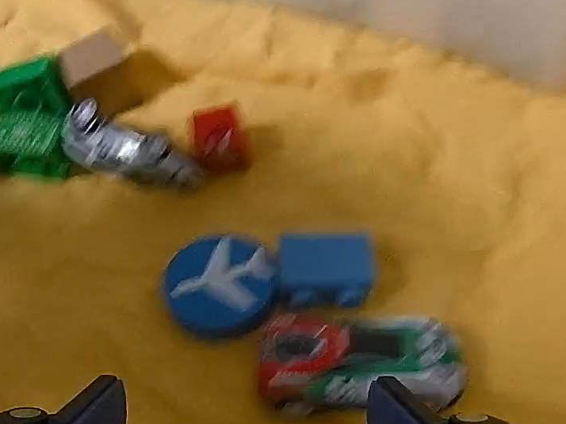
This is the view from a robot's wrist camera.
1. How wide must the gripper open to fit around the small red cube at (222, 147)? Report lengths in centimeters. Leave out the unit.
2.1
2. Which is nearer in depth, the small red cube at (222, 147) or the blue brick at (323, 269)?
blue brick
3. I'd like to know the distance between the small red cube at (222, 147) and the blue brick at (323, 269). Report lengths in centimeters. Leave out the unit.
6.7
